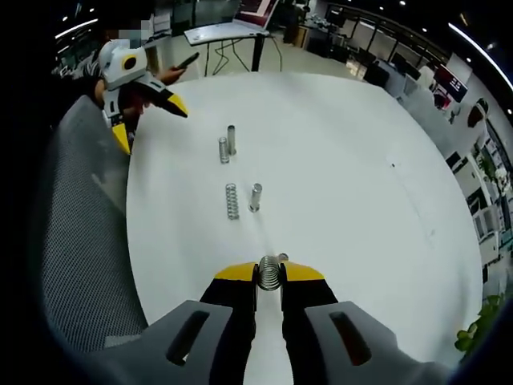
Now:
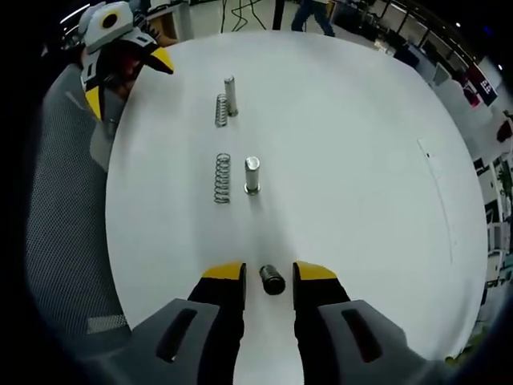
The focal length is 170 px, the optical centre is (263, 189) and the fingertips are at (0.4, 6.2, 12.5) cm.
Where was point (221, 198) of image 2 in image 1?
[233, 216]
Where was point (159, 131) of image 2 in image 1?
[173, 165]
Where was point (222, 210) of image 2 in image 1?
[234, 225]
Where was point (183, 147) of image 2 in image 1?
[197, 179]
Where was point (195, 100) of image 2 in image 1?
[200, 140]
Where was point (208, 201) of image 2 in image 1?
[223, 219]
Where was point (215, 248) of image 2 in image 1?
[231, 254]
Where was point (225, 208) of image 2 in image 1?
[236, 223]
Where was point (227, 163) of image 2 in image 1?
[234, 190]
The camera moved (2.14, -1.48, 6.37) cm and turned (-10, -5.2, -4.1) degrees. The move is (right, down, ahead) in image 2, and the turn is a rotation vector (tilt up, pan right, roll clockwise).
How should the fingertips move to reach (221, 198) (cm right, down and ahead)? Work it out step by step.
In image 1: (233, 216)
Lens distortion: small
With the camera's turn undone = (233, 216) rotated by (10, 5.2, 4.1) degrees = (248, 184)
Parallax in x = 248 - 221 = 27 px
Pixels from centre = 248 - 263 = -15 px
Depth = (focal length * move right - pixels from centre * move ahead) / parallax = (170 * 2.14 - (-15) * 6.37) / 27 = (363.8 - (-95.55)) / 27 = 459.35 / 27 = 17.0 cm
Right of the camera = (x - centre x) * depth / focal length = (221 - 263) * 17.0 / 170 = -4.2 cm
Down from the camera = (y - centre y) * depth / focal length = (198 - 189) * 17.0 / 170 = 0.9 cm
From the fingertips = (right, down, depth) - fingertips = (-4.2, 0.9, 17.0) - (0.4, 6.2, 12.5) = (-4.6, -5.3, 4.5) cm
Between the fingers? no
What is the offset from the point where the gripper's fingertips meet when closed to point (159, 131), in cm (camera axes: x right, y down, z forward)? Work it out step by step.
In image 1: (173, 165)
Lens distortion: too large to triangulate
Depth: about 20.1 cm
Right of the camera: about -14.8 cm
Down from the camera: about -8.3 cm
From the fingertips = (right, down, depth) - fingertips = (-14.8, -8.3, 20.1) - (0.4, 6.2, 12.5) = (-15.2, -14.5, 7.6) cm
Between the fingers? no
